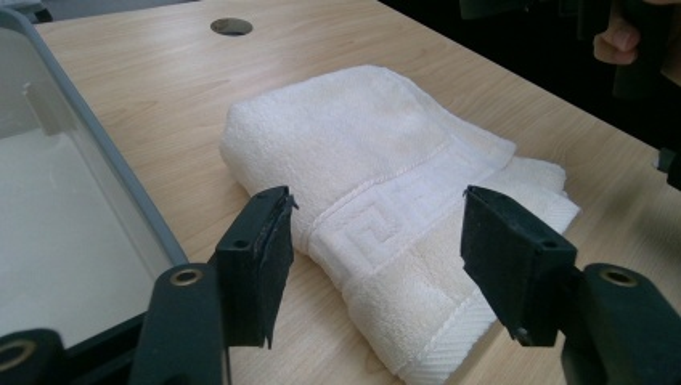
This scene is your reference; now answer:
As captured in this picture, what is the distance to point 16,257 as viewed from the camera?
0.639ft

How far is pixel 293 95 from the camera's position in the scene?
0.242m

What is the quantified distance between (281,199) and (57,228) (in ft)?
0.642

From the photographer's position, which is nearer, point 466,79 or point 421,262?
point 421,262

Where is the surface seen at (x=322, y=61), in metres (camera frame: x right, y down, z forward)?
(-0.021, -0.148, 0.392)

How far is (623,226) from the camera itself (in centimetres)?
27.9

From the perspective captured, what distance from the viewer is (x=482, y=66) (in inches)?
17.25

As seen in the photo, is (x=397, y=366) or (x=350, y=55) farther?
(x=350, y=55)

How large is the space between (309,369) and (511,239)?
0.141m

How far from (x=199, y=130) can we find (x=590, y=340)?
292 mm

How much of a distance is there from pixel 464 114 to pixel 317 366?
0.285 meters

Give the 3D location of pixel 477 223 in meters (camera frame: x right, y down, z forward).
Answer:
(0.036, 0.008, 0.091)

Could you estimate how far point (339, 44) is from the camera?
428mm

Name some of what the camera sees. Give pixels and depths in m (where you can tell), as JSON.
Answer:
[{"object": "bin", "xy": [103, 161]}, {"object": "towel", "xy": [370, 161], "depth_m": 0.215}]

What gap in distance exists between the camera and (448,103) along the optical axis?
37.0 cm

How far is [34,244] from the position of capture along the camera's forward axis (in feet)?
0.660

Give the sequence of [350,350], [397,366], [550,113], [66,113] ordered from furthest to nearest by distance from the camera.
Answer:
1. [550,113]
2. [66,113]
3. [350,350]
4. [397,366]

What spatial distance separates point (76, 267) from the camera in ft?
0.641
